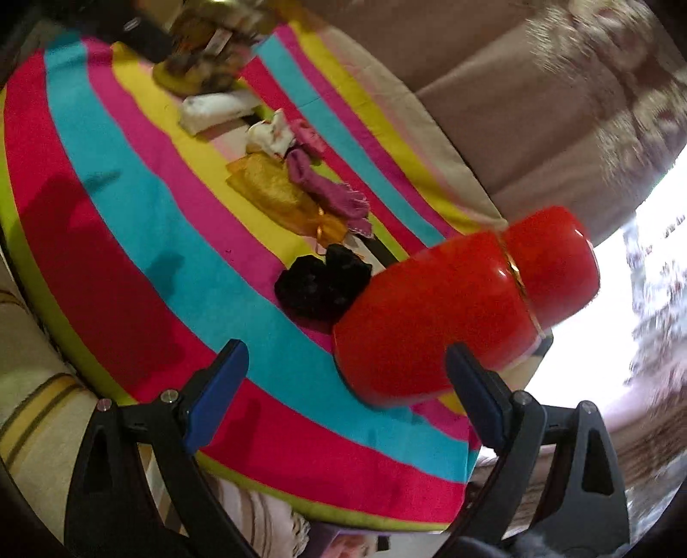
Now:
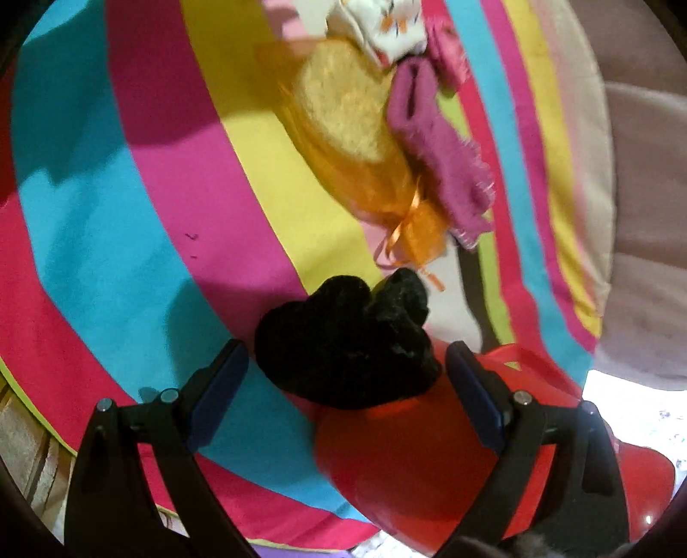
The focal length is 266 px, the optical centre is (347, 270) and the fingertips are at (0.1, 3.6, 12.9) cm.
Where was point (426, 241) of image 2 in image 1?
[336, 229]
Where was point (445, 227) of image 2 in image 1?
[347, 227]
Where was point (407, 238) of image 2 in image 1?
[326, 231]
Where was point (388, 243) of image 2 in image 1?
[318, 239]
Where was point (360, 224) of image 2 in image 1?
[302, 237]
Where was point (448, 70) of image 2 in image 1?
[311, 148]
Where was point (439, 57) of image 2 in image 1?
[303, 143]
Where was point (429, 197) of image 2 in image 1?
[328, 210]
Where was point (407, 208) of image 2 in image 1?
[319, 217]
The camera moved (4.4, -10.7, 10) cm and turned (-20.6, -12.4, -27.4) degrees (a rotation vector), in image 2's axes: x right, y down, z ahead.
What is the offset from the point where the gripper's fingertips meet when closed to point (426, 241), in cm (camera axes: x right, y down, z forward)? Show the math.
Same point in image 1: (336, 229)
Lens distortion: small
With the camera's turn undone = (336, 229) rotated by (20.6, 12.4, 27.4) degrees = (444, 136)
Disparity in y = 136 − 241 = -105 px
Pixels from centre = 136 − 270 = -134 px
Depth = (focal length × move down − pixels from centre × move ahead) ÷ disparity = (266 × (-10.7) − (-134) × 10) ÷ (-105) = (-2846.2 − (-1340)) ÷ (-105) = -1506.2 ÷ (-105) = 14.3 cm
Right of the camera = (x − centre x) × depth ÷ focal length = (426 − 347) × 14.3 ÷ 266 = 4.2 cm
Down from the camera = (y − centre y) × depth ÷ focal length = (241 − 270) × 14.3 ÷ 266 = -1.6 cm
Offset = (right, down, depth) − fingertips = (4.2, -1.6, 14.3) − (0.1, 3.6, 12.9) = (4.1, -5.2, 1.4) cm
Between the fingers? no
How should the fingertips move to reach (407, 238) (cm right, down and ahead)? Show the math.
Same point in image 1: (326, 231)
Lens distortion: small
With the camera's turn undone = (326, 231) rotated by (20.6, 12.4, 27.4) degrees = (432, 134)
Disparity in y = 134 − 238 = -104 px
Pixels from centre = 134 − 270 = -136 px
Depth = (focal length × move down − pixels from centre × move ahead) ÷ disparity = (266 × (-10.7) − (-136) × 10) ÷ (-104) = (-2846.2 − (-1360)) ÷ (-104) = -1486.2 ÷ (-104) = 14.3 cm
Right of the camera = (x − centre x) × depth ÷ focal length = (407 − 347) × 14.3 ÷ 266 = 3.2 cm
Down from the camera = (y − centre y) × depth ÷ focal length = (238 − 270) × 14.3 ÷ 266 = -1.7 cm
Offset = (right, down, depth) − fingertips = (3.2, -1.7, 14.3) − (0.1, 3.6, 12.9) = (3.1, -5.3, 1.4) cm
Between the fingers? no
